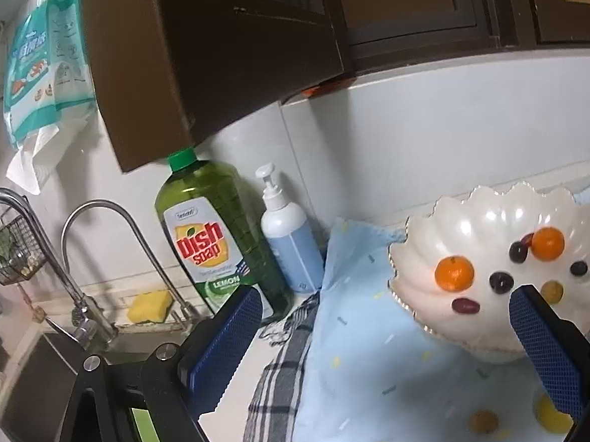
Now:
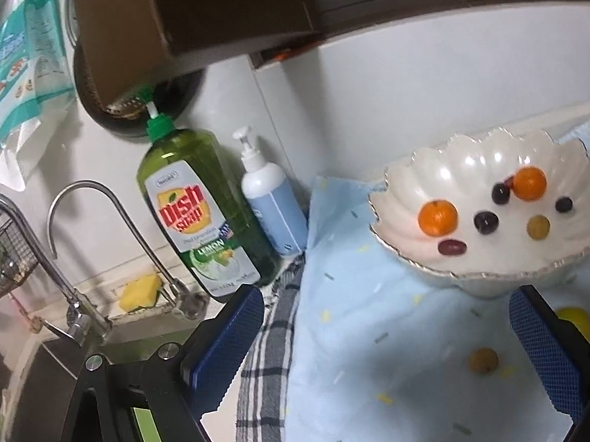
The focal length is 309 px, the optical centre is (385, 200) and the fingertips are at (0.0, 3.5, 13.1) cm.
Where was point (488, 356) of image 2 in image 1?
[488, 419]
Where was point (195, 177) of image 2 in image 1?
[214, 214]
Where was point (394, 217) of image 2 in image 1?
[411, 270]
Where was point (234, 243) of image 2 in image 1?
[250, 280]
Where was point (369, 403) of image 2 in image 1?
out of view
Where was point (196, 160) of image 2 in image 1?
[216, 194]
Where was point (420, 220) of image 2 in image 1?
[437, 275]
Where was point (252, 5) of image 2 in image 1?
[285, 57]
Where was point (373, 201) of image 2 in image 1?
[392, 254]
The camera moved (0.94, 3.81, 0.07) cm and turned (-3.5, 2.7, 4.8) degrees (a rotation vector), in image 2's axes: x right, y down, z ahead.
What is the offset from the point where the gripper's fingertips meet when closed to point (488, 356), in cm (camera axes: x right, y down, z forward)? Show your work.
Match in image 1: (488, 419)
Lens distortion: too large to triangulate
Estimated depth: about 20.8 cm
Right of the camera: about 8.0 cm
Down from the camera: about 12.1 cm
From the fingertips = (right, down, depth) - fingertips = (8.0, 12.1, 20.8) - (0.0, 3.5, 13.1) = (8.0, 8.6, 7.7) cm
Between the fingers? no
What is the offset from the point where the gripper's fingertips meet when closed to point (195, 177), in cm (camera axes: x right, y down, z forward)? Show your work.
Match in image 1: (214, 214)
Lens distortion: too large to triangulate
Estimated depth: about 28.5 cm
Right of the camera: about -20.3 cm
Down from the camera: about -2.4 cm
From the fingertips = (right, down, depth) - fingertips = (-20.3, -2.4, 28.5) - (0.0, 3.5, 13.1) = (-20.3, -5.9, 15.4) cm
Between the fingers? no
